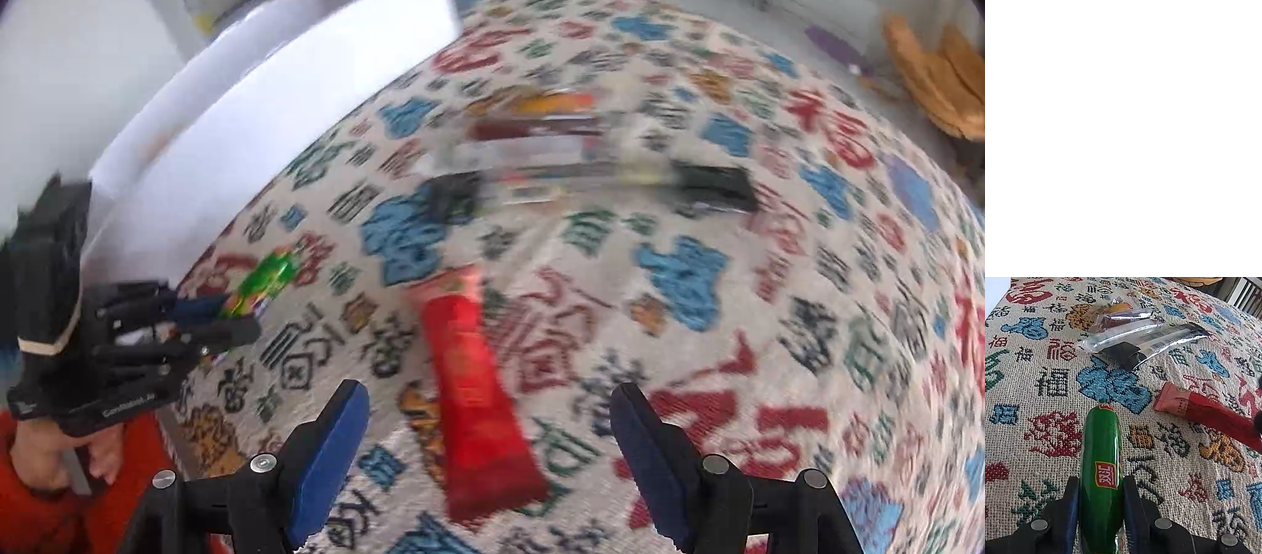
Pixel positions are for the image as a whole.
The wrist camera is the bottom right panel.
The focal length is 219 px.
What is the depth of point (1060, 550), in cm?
6.9
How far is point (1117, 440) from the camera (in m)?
0.131
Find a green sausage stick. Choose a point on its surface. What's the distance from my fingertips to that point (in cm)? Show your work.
Where the fingertips would meet: at (1099, 484), depth ≈ 13.1 cm
Green sausage stick: at (1099, 466), depth ≈ 11.7 cm
Ahead = object depth - fingertip depth = 11.7 - 13.1 = -1.4 cm
Right of the fingertips ≈ 0.0 cm
Down from the fingertips ≈ -1.3 cm
Distance = √(ahead² + right² + down²) = √((-1.4)² + 0.0² + (-1.3)²) = 1.9 cm
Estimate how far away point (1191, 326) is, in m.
0.312
